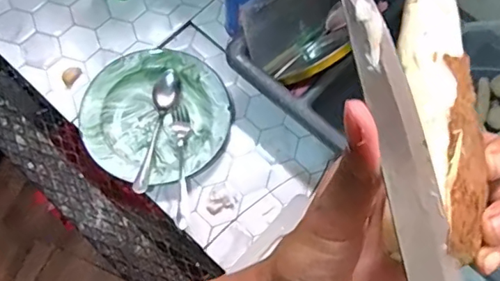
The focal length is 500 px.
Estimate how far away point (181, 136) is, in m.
0.717
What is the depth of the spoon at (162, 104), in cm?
73.3
